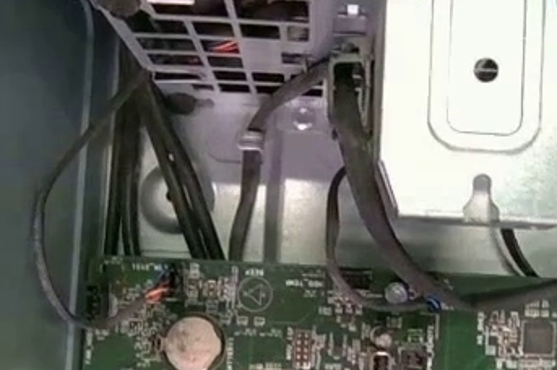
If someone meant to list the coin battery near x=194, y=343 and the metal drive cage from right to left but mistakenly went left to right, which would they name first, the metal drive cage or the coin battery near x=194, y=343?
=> the coin battery
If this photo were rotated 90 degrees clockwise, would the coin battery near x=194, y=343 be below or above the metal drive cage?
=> above
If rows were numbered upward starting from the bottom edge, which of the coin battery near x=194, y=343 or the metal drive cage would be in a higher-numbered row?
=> the metal drive cage
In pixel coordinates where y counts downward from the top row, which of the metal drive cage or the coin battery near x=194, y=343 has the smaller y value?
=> the metal drive cage
